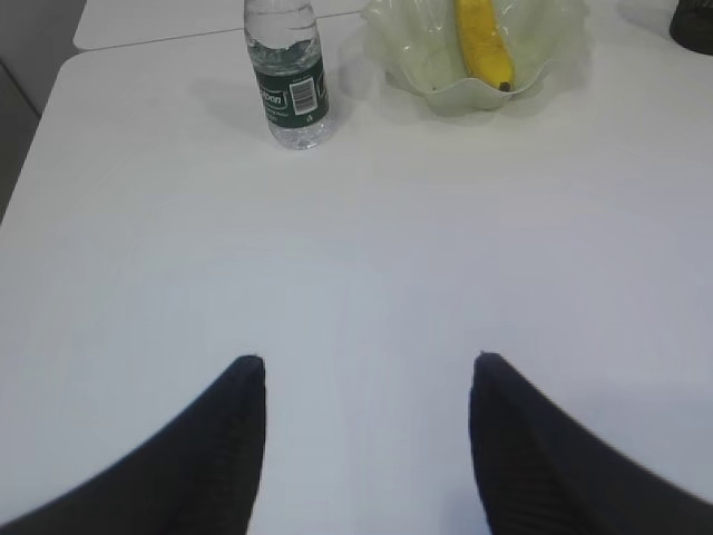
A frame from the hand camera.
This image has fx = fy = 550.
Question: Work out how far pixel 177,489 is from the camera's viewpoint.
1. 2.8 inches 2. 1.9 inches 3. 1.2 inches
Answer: 1

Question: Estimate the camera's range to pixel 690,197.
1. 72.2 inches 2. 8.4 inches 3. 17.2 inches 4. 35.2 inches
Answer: 3

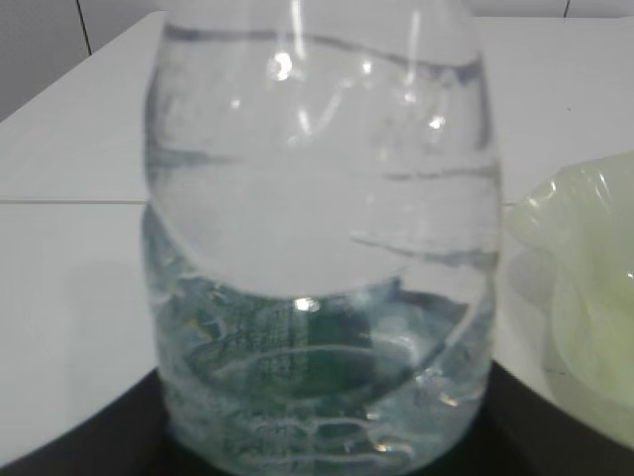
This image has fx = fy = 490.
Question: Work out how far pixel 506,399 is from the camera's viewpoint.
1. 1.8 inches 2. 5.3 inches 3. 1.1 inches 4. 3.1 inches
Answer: 4

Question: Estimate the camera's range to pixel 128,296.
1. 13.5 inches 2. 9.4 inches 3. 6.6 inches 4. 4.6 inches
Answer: 2

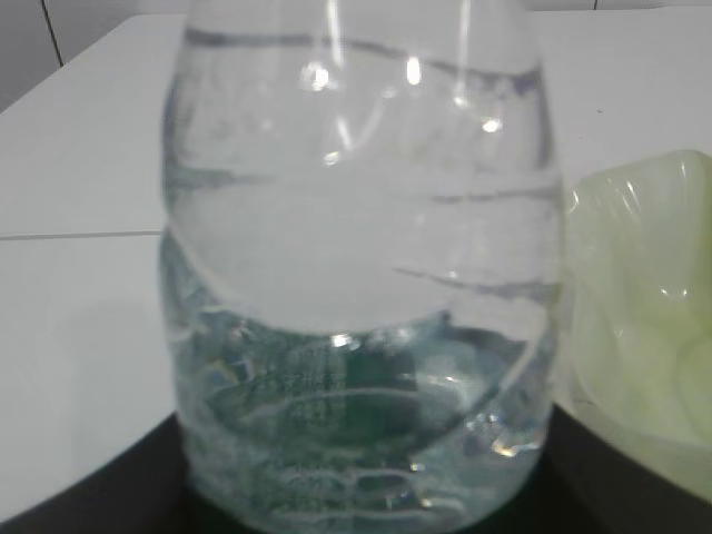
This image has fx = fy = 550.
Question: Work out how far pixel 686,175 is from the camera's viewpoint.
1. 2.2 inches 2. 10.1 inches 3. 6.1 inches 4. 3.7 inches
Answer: 2

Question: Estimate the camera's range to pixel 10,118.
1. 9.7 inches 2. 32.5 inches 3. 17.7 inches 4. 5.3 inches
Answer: 3

